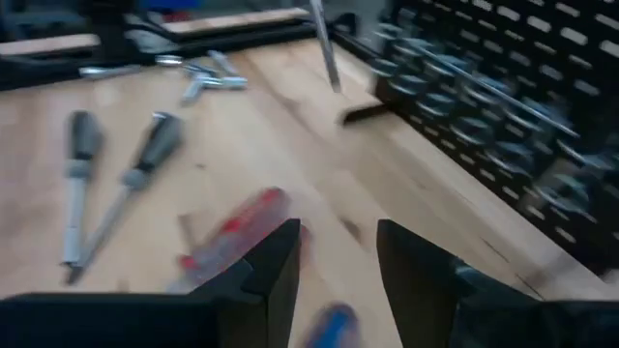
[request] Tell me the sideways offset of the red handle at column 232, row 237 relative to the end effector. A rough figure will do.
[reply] Left by 71 mm.
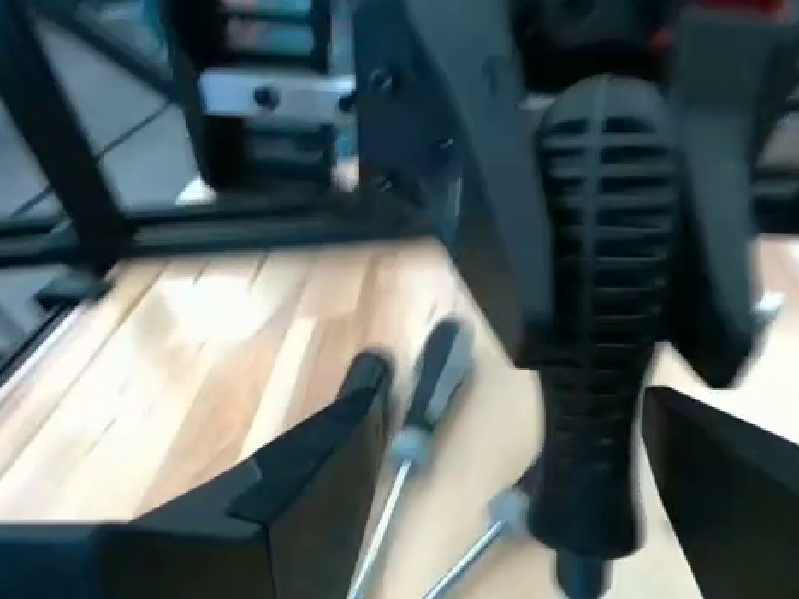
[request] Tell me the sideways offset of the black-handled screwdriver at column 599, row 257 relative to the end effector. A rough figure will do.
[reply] Right by 10 mm.
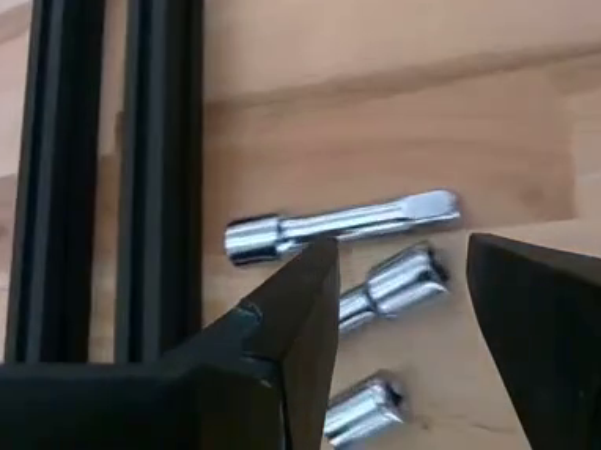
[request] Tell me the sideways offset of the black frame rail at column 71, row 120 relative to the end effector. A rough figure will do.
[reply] Left by 126 mm.
